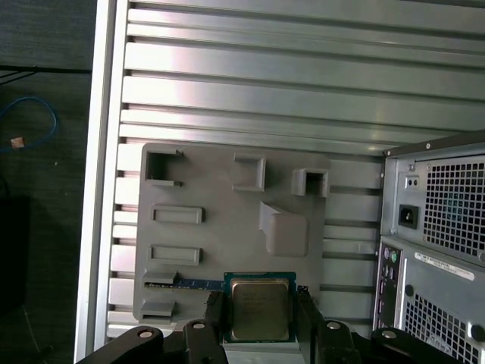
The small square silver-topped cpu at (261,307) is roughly 29 millimetres across.
